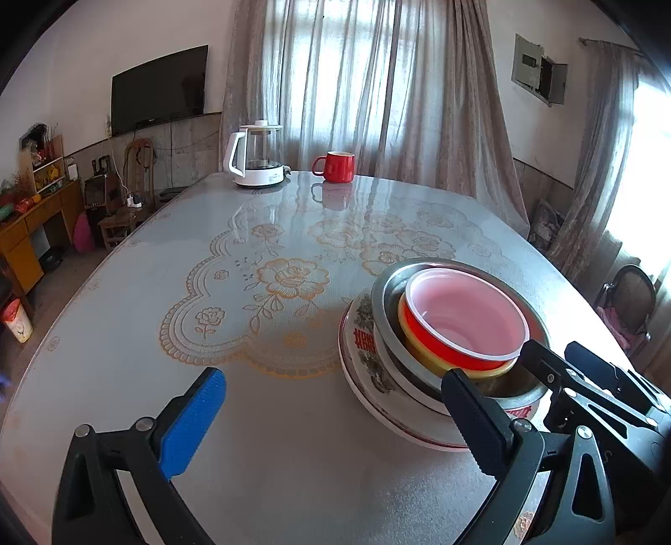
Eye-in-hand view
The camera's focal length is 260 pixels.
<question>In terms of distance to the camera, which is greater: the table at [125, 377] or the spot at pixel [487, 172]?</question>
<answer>the spot at pixel [487, 172]</answer>
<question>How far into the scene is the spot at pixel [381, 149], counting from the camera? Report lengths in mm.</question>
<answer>around 1597 mm</answer>
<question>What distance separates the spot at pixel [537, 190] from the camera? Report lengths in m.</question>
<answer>around 1.872 m</answer>
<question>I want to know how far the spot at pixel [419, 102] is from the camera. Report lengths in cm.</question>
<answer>around 134.0 cm</answer>
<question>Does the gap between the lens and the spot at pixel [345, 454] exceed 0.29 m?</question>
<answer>nope</answer>
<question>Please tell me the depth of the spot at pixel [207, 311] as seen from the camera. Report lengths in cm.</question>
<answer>around 25.0 cm</answer>
